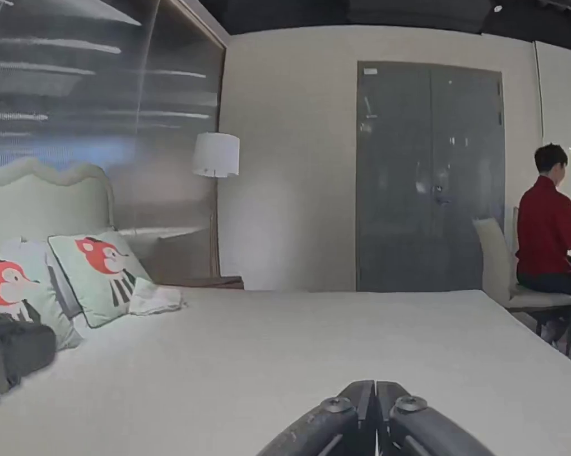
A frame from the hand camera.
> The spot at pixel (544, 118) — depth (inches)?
Estimated at 89.4 inches.
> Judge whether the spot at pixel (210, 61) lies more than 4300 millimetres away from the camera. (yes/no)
no
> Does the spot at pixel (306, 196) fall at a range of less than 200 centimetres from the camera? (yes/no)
no
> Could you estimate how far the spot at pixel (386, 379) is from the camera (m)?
The spot at pixel (386, 379) sits about 0.602 metres away.
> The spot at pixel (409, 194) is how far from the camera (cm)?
Close to 270.3 centimetres.
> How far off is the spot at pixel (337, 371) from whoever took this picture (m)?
It's 0.665 metres away.
